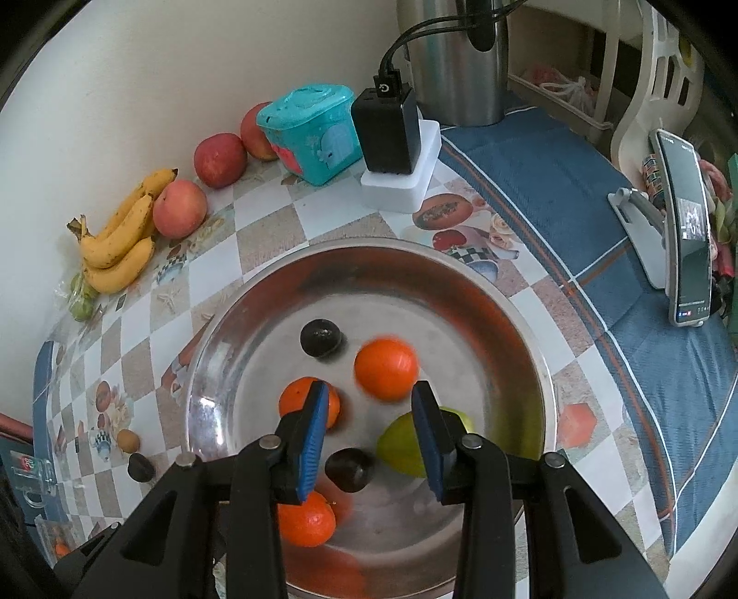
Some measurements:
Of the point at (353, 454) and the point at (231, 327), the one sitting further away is the point at (231, 327).
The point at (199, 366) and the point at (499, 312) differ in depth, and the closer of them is the point at (499, 312).
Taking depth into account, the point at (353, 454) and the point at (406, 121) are 8.3 inches apart.
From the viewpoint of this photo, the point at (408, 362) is 5.9 inches away.
